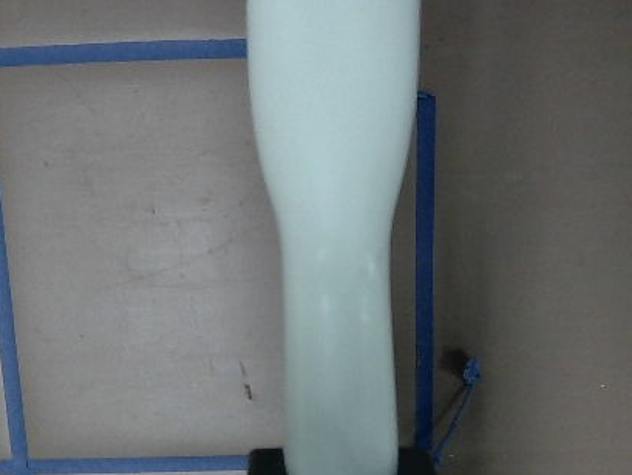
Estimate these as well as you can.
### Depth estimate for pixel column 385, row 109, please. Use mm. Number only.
142

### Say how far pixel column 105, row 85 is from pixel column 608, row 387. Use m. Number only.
0.331

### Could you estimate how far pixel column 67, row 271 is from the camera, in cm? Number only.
40.4

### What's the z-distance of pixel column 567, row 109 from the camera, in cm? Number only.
38.9

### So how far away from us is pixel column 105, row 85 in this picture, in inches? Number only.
15.1

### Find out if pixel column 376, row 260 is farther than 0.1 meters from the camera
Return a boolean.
True

